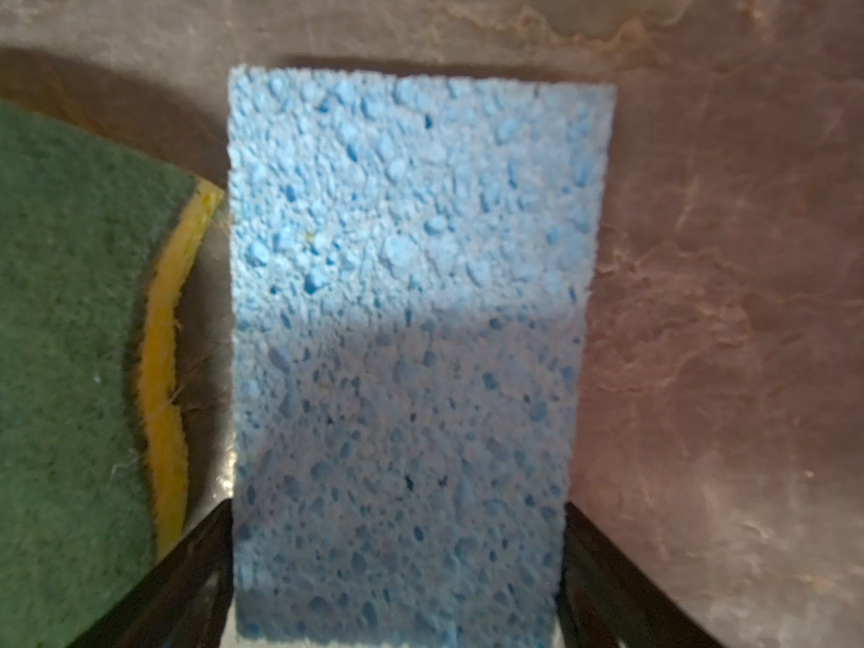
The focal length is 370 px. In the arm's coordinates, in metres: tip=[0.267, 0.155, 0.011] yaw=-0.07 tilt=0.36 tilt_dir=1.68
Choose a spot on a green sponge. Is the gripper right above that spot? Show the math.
Green sponge: pixel (24, 217)
Going straight down, the gripper lands at: (383, 516)
Offset right in the picture: about -0.062 m
Offset up in the picture: about 0.070 m
Picture right, in the arm's axes = (cos(yaw), sin(yaw)) = (cos(-0.07), sin(-0.07)) = (0.998, -0.070)
Picture up, in the arm's axes = (-sin(yaw), cos(yaw)) = (0.070, 0.998)
Move = offset right * picture right + offset up * picture up = -0.062 * (0.998, -0.070) + 0.070 * (0.070, 0.998) = (-0.057, 0.074) m
Goal = tip + move = (0.267, 0.155) + (-0.057, 0.074) = (0.210, 0.229) m
Distance to move = sqrt((-0.057)^2 + 0.074^2) = 0.093 m
Lined up (within 0.02 m)? 0.093 >= 0.02, so no
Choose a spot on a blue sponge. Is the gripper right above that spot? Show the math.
Blue sponge: pixel (417, 194)
Going straight down, the gripper lands at: (383, 516)
Offset right in the picture: about 0.009 m
Offset up in the picture: about 0.074 m
Picture right, in the arm's axes = (cos(yaw), sin(yaw)) = (cos(-0.07), sin(-0.07)) = (0.998, -0.070)
Picture up, in the arm's axes = (-sin(yaw), cos(yaw)) = (0.070, 0.998)
Move = offset right * picture right + offset up * picture up = 0.009 * (0.998, -0.070) + 0.074 * (0.070, 0.998) = (0.014, 0.073) m
Goal = tip + move = (0.267, 0.155) + (0.014, 0.073) = (0.281, 0.228) m
Distance to move = sqrt(0.014^2 + 0.073^2) = 0.074 m
Lined up (within 0.02 m)? 0.074 >= 0.02, so no
